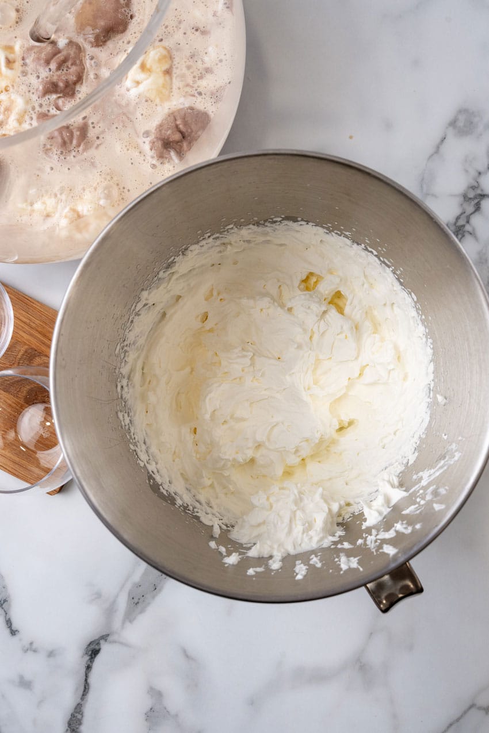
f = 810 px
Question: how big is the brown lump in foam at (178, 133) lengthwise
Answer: 0.034 m

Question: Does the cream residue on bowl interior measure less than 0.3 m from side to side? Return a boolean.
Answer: true

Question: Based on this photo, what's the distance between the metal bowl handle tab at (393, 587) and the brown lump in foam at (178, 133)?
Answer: 0.257 m

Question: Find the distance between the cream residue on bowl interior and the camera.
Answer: 0.462 m

